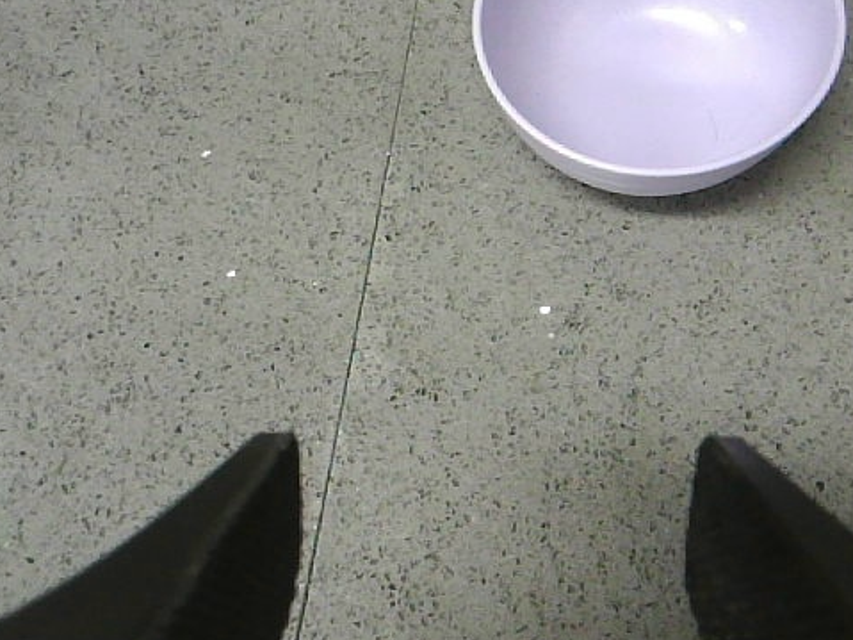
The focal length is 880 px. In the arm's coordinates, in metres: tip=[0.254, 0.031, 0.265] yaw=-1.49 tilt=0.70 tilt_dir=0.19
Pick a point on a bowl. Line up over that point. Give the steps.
Bowl: pixel (661, 31)
Where the gripper would land: (544, 550)
Gap right in the image ≈ 0.051 m
Gap up in the image ≈ 0.212 m
Image right, in the arm's axes = (cos(yaw), sin(yaw)) = (cos(-1.49), sin(-1.49)) = (0.081, -0.997)
Image up, in the arm's axes = (-sin(yaw), cos(yaw)) = (0.997, 0.081)
Move = gap right × image right + gap up × image up = 0.051 × (0.081, -0.997) + 0.212 × (0.997, 0.081) = (0.215, -0.034) m
New position = tip + move = (0.254, 0.031) + (0.215, -0.034) = (0.469, -0.003) m
Length of the move = √(0.215² + (-0.034)²) = 0.218 m
Lined up to begin with (within 0.02 m)? 0.218 ≥ 0.02, so no
